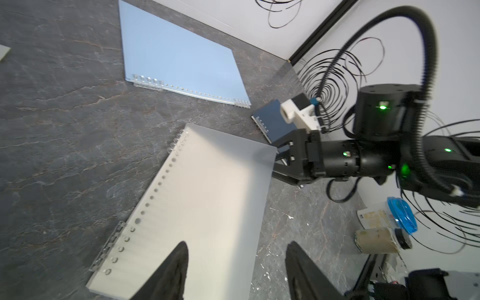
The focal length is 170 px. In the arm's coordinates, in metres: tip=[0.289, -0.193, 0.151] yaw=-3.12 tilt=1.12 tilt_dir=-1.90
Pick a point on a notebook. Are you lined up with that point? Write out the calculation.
Notebook: pixel (174, 60)
Spot straight below the gripper: (166, 253)
Gap right in the image ≈ -0.051 m, after correcting for the viewing angle (in raw pixels, the point is right of the landing spot)
Gap up in the image ≈ 0.310 m
Image right, in the arm's axes = (cos(yaw), sin(yaw)) = (cos(-3.12), sin(-3.12)) = (-1.000, -0.022)
Image up, in the arm's axes = (-sin(yaw), cos(yaw)) = (0.022, -1.000)
Move = gap right × image right + gap up × image up = -0.051 × (-1.000, -0.022) + 0.310 × (0.022, -1.000) = (0.058, -0.309) m
New position = tip + move = (0.289, -0.193) + (0.058, -0.309) = (0.347, -0.502) m
Distance to move = √(0.058² + (-0.309)²) = 0.314 m
Lined up (within 0.02 m)? 0.314 ≥ 0.02, so no
